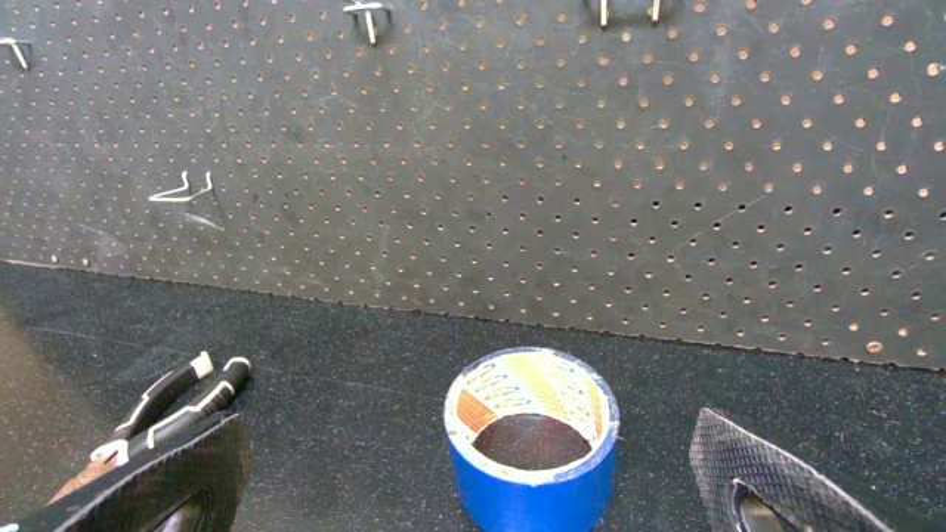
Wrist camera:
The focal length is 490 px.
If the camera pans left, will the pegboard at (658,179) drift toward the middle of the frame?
no

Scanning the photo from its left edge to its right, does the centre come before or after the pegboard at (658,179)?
before

